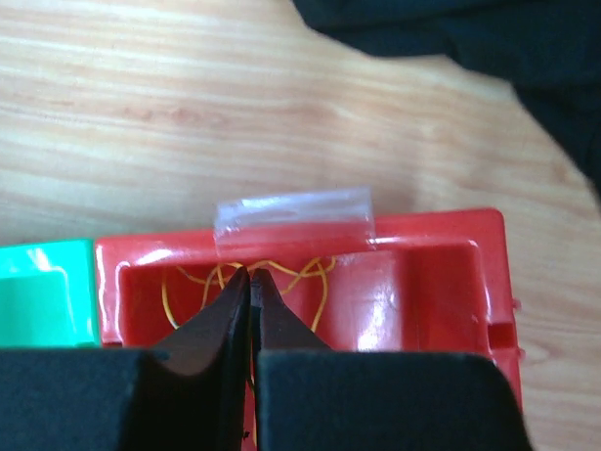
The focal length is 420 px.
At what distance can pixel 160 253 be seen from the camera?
4.41 inches

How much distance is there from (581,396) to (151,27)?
263mm

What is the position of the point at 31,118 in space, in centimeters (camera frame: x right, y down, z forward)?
(-14.0, -5.5, 20.7)

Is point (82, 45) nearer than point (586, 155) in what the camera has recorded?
No

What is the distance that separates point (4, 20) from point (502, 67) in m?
0.240

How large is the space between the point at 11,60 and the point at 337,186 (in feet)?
0.600

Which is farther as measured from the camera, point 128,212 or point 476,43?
point 128,212

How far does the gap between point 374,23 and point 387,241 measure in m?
0.101

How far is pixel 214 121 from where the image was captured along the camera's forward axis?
0.202 m

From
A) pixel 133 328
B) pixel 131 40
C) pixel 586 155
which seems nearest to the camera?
pixel 133 328

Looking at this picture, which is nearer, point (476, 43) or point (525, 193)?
point (476, 43)

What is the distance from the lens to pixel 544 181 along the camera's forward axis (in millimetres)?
193

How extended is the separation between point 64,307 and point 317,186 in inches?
5.47

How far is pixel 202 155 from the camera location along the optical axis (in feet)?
0.663

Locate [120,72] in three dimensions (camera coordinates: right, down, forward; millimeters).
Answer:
(-91, -77, 205)

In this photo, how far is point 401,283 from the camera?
0.612 ft

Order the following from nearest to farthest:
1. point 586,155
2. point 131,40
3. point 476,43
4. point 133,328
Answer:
point 133,328 < point 476,43 < point 586,155 < point 131,40

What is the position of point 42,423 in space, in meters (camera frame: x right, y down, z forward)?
(-0.019, 0.015, 0.029)

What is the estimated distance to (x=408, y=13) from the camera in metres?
0.151

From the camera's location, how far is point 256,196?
0.657 feet

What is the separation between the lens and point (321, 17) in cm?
16.9

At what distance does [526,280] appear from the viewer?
193 millimetres

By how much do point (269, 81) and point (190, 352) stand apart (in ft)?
0.513
